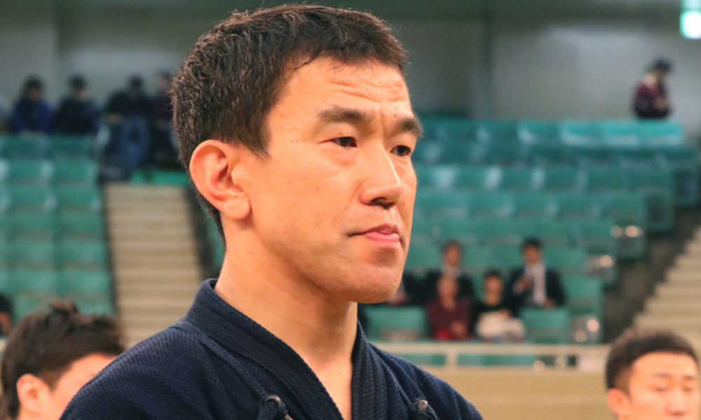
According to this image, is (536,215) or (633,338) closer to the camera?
(633,338)

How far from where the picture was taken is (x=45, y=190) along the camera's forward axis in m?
16.5

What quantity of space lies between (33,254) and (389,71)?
12.6 meters

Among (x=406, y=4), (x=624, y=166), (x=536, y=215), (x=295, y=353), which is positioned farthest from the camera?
(x=406, y=4)

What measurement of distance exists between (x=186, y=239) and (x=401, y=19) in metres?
9.99

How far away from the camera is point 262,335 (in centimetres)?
226

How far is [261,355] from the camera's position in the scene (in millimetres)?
2238

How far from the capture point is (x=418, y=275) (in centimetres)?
1366

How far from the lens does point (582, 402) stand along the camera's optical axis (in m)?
11.5

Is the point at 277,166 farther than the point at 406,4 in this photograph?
No

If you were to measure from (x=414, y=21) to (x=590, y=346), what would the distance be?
1533 centimetres

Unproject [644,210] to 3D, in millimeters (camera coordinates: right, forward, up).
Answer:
(2546, 17328, -3)

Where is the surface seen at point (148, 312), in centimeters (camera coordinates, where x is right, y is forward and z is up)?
(-151, 1504, -77)

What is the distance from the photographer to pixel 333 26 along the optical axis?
7.77ft

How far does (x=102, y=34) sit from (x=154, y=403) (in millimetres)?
24578

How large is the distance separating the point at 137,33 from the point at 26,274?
12.9 m

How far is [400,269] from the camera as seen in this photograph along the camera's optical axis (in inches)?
88.6

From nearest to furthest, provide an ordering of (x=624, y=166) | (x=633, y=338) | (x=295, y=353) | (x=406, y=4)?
1. (x=295, y=353)
2. (x=633, y=338)
3. (x=624, y=166)
4. (x=406, y=4)

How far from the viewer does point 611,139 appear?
23.1 metres

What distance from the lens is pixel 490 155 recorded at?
20266 millimetres

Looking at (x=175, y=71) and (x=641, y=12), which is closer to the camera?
(x=175, y=71)

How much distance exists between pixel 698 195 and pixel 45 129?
21.6ft

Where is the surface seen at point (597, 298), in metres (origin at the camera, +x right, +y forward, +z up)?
(1.74, 14.07, -0.62)
